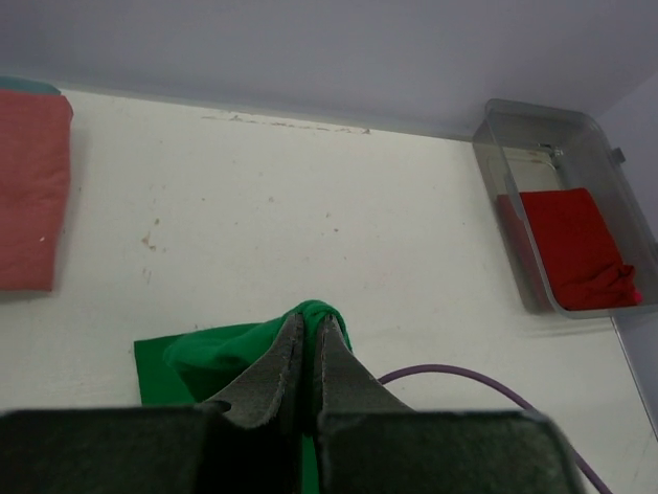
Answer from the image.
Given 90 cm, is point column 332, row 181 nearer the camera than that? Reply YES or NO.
YES
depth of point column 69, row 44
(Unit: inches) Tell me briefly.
The range from the camera to point column 69, row 44 is 21.5 in.
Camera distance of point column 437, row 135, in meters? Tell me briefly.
Point column 437, row 135 is at a depth of 0.791 m.
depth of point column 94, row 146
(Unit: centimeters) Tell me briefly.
Relative to the camera, point column 94, row 146 sits at a depth of 56.2 cm.
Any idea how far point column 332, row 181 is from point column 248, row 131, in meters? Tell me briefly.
Between point column 332, row 181 and point column 248, row 131, the distance is 0.155 m.
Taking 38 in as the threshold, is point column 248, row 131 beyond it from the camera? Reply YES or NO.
NO
